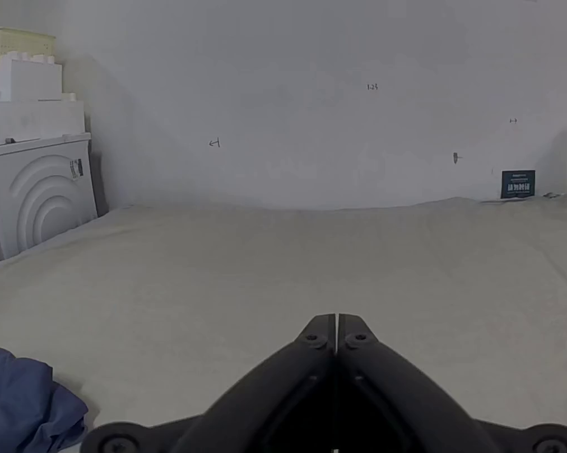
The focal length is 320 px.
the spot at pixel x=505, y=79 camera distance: 966 millimeters
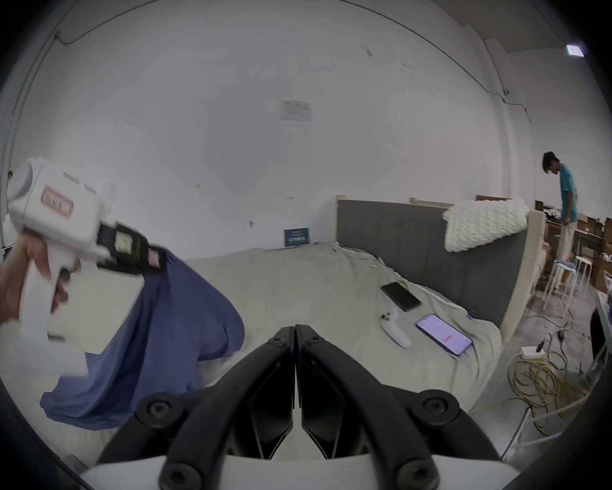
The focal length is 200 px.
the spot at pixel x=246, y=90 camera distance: 1017 millimeters
